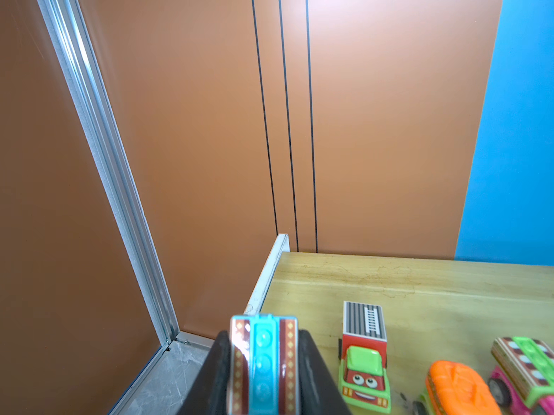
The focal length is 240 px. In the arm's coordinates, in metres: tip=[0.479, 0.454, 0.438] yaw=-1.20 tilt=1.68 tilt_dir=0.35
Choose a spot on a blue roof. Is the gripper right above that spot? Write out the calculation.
Blue roof: at (263, 363)
Spot straight below the gripper: (261, 342)
Offset right in the image ≈ 0.002 m
Offset up in the image ≈ -0.014 m
Image right, in the arm's axes = (cos(yaw), sin(yaw)) = (cos(-1.20), sin(-1.20)) = (0.362, -0.932)
Image up, in the arm's axes = (-sin(yaw), cos(yaw)) = (0.932, 0.362)
Move = offset right × image right + offset up × image up = 0.002 × (0.362, -0.932) + (-0.014) × (0.932, 0.362) = (-0.012, -0.007) m
Target = tip + move = (0.479, 0.454) + (-0.012, -0.007) = (0.467, 0.447) m
Length of the move = √((-0.012)² + (-0.007)²) = 0.014 m
Lined up (within 0.02 m)? 0.014 < 0.02, so yes
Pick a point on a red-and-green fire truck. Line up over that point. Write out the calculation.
Red-and-green fire truck: at (365, 368)
Spot straight below the gripper: (261, 342)
Offset right in the image ≈ 0.054 m
Offset up in the image ≈ 0.029 m, ignoring height (the point only appears below the landing spot because of the viewpoint)
Image right, in the arm's axes = (cos(yaw), sin(yaw)) = (cos(-1.20), sin(-1.20)) = (0.362, -0.932)
Image up, in the arm's axes = (-sin(yaw), cos(yaw)) = (0.932, 0.362)
Move = offset right × image right + offset up × image up = 0.054 × (0.362, -0.932) + 0.029 × (0.932, 0.362) = (0.047, -0.040) m
Target = tip + move = (0.479, 0.454) + (0.047, -0.040) = (0.526, 0.414) m
Length of the move = √(0.047² + (-0.040)²) = 0.062 m
Lined up before the move (within 0.02 m)? 0.062 ≥ 0.02, so no
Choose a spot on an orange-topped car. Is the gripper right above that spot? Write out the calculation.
Orange-topped car: at (459, 391)
Spot straight below the gripper: (261, 342)
Offset right in the image ≈ 0.091 m
Offset up in the image ≈ 0.009 m, ignoring height (the point only appears below the landing spot because of the viewpoint)
Image right, in the arm's axes = (cos(yaw), sin(yaw)) = (cos(-1.20), sin(-1.20)) = (0.362, -0.932)
Image up, in the arm's axes = (-sin(yaw), cos(yaw)) = (0.932, 0.362)
Move = offset right × image right + offset up × image up = 0.091 × (0.362, -0.932) + 0.009 × (0.932, 0.362) = (0.041, -0.082) m
Target = tip + move = (0.479, 0.454) + (0.041, -0.082) = (0.520, 0.372) m
Length of the move = √(0.041² + (-0.082)²) = 0.092 m
Lined up (within 0.02 m)? 0.092 ≥ 0.02, so no
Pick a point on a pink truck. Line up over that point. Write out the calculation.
Pink truck: at (544, 380)
Spot straight below the gripper: (261, 342)
Offset right in the image ≈ 0.136 m
Offset up in the image ≈ 0.010 m, ignoring height (the point only appears below the landing spot because of the viewpoint)
Image right, in the arm's axes = (cos(yaw), sin(yaw)) = (cos(-1.20), sin(-1.20)) = (0.362, -0.932)
Image up, in the arm's axes = (-sin(yaw), cos(yaw)) = (0.932, 0.362)
Move = offset right × image right + offset up × image up = 0.136 × (0.362, -0.932) + 0.010 × (0.932, 0.362) = (0.059, -0.123) m
Target = tip + move = (0.479, 0.454) + (0.059, -0.123) = (0.538, 0.331) m
Length of the move = √(0.059² + (-0.123)²) = 0.136 m
Lined up before the move (within 0.02 m)? 0.136 ≥ 0.02, so no
